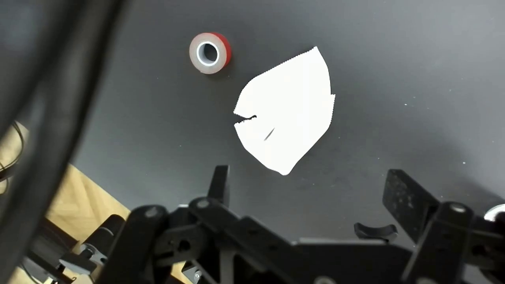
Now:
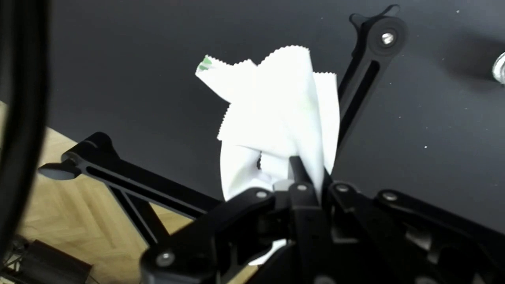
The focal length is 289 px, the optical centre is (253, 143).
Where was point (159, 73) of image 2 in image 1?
[179, 143]
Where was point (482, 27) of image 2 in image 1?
[483, 180]
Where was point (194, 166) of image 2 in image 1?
hidden
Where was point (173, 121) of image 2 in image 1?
[183, 184]
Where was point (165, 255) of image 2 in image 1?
on the gripper
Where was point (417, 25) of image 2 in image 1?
[425, 164]
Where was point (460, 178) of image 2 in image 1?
out of view
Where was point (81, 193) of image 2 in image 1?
[81, 174]
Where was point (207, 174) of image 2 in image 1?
hidden
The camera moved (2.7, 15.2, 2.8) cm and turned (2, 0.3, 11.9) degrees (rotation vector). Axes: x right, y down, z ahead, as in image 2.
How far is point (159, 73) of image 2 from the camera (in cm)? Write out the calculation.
In image 1: (179, 143)
Lens distortion: small
Corrected for the turn = (179, 143) rotated by (-2, -0.3, -11.9) degrees = (180, 168)
Disparity in y = 168 - 73 = 95 px
Pixels from centre = 168 - 143 = 25 px
Depth = (focal length * move down - pixels from centre * move ahead) / disparity = (289 * 15.2 - 25 * 2.8) / 95 = (4392.8 - 70) / 95 = 4322.8 / 95 = 45.5 cm
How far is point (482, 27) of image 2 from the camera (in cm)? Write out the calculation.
In image 1: (483, 180)
Lens distortion: small
Corrected for the turn = (483, 180) rotated by (-2, -0.3, -11.9) degrees = (485, 142)
Disparity in y = 142 - 27 = 115 px
Pixels from centre = 142 - 143 = -1 px
Depth = (focal length * move down - pixels from centre * move ahead) / disparity = (289 * 15.2 - (-1) * 2.8) / 115 = (4392.8 - (-2.8)) / 115 = 4395.6 / 115 = 38.2 cm
